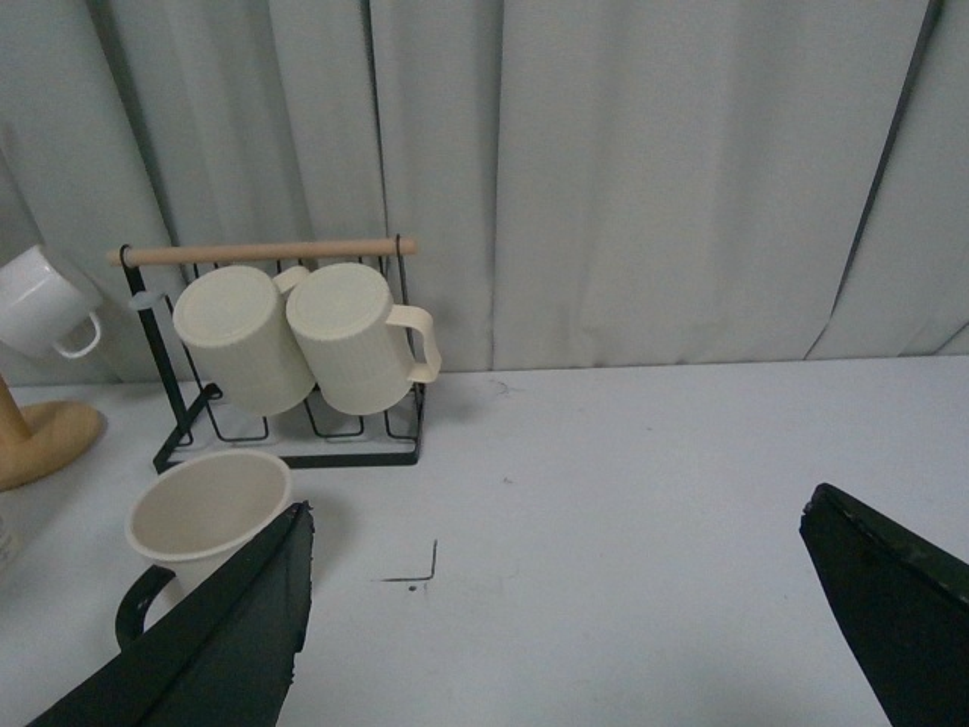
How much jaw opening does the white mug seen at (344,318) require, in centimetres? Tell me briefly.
Maybe 8.8 centimeters.
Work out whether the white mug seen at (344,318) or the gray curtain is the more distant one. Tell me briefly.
The gray curtain, by depth.
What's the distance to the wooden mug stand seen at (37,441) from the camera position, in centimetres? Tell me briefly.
52.8 centimeters.
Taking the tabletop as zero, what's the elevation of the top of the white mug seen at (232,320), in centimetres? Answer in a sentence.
Its top is 16.9 centimeters up.
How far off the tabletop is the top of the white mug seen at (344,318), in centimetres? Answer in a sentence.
It reaches 16.6 centimeters.
